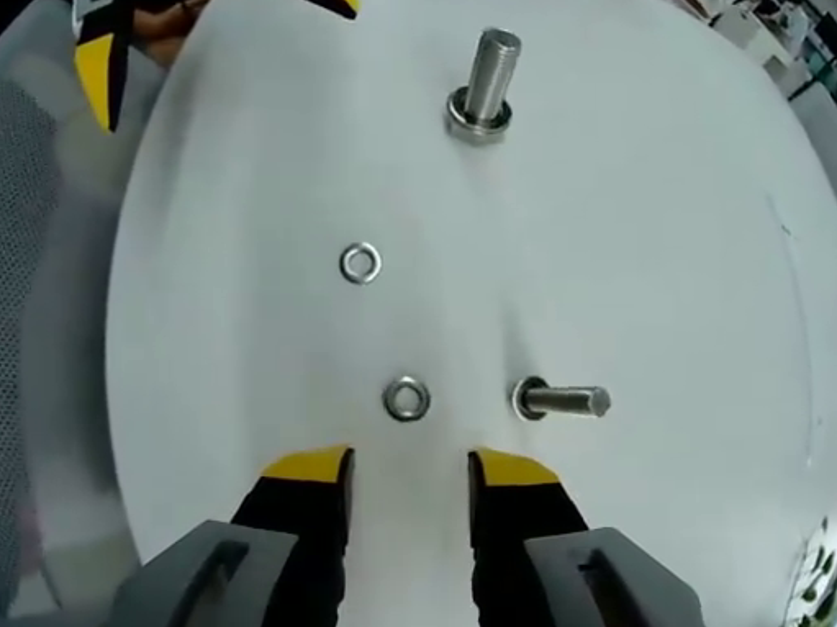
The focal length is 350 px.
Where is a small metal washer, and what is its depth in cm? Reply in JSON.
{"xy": [357, 251], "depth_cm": 16.1}
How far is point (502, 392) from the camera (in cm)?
14.7
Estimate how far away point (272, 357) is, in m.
0.15
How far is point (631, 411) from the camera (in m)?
0.14
